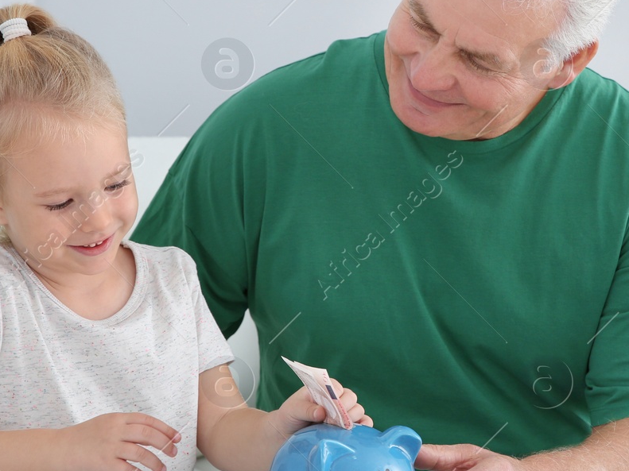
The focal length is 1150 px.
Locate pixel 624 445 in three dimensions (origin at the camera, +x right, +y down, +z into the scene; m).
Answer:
(0.34, 0.23, 1.26)

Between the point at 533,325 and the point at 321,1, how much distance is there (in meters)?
1.29

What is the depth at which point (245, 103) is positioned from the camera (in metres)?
1.54

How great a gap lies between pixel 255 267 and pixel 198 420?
292 mm

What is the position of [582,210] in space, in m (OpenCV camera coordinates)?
(0.33, -0.03, 1.40)

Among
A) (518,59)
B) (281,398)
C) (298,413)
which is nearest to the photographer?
(298,413)

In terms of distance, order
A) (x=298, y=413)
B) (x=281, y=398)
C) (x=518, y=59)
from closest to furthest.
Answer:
(x=298, y=413)
(x=518, y=59)
(x=281, y=398)

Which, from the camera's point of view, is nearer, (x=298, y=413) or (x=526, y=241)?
(x=298, y=413)

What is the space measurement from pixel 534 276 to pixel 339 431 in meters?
0.49

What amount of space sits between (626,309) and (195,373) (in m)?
0.52

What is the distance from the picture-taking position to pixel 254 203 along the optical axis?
151 centimetres

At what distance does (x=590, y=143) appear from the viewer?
1.43 metres

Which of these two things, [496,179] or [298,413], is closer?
[298,413]

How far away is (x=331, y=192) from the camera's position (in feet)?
4.82

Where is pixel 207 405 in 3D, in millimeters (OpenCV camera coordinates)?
(-119, 190, 1293)

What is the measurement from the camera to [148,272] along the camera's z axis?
1.30 m

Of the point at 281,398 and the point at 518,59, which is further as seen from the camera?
the point at 281,398

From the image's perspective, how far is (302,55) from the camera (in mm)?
2526

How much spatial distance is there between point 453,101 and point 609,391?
390mm

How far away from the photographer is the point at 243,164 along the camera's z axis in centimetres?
151

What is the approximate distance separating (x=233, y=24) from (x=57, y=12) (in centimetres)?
44

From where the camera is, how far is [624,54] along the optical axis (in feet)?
8.00

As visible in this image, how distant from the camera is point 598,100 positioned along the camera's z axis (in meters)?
1.46
